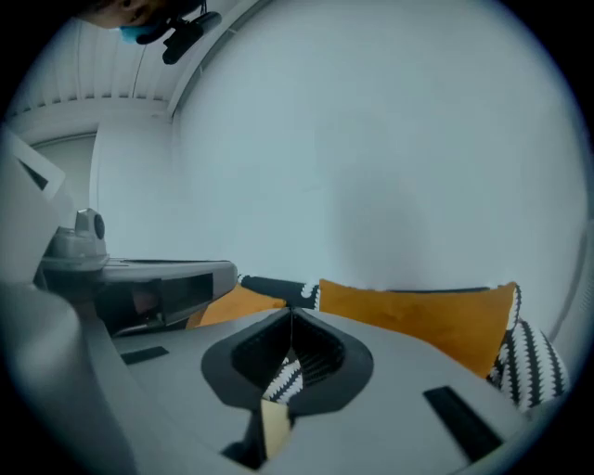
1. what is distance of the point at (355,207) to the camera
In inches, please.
16.2 inches
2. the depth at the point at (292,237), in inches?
22.6 inches
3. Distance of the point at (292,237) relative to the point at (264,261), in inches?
8.8 inches
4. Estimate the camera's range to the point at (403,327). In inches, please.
8.0 inches
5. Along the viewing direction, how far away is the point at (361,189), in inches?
15.4 inches
